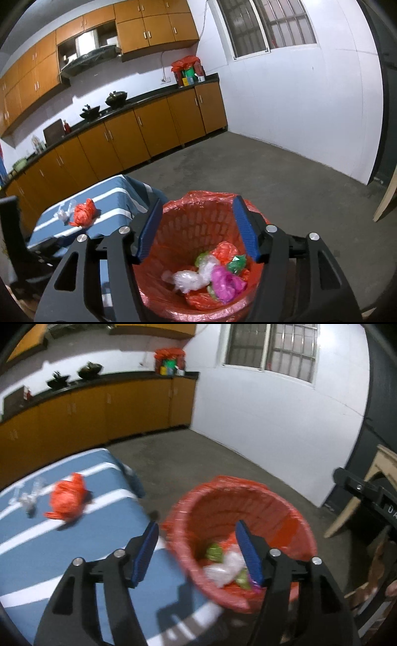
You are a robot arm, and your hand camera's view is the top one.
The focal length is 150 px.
Question: Out of the striped worktop at (112, 198) and the crumpled red bag at (83, 215), which one is the farther away?
Answer: striped worktop

Question: How far is point (211, 140) from where the picture was taken (cm)? A rough figure will do. Leave out the unit.
Answer: 202

Question: depth of point (256, 116) relative to point (111, 221), how much more
(in cm) A rough figure will do. Leave out the unit.
Answer: 123

Question: What's the depth to point (81, 245) (cm)? A rough figure will do. Leave out the unit.
Answer: 5

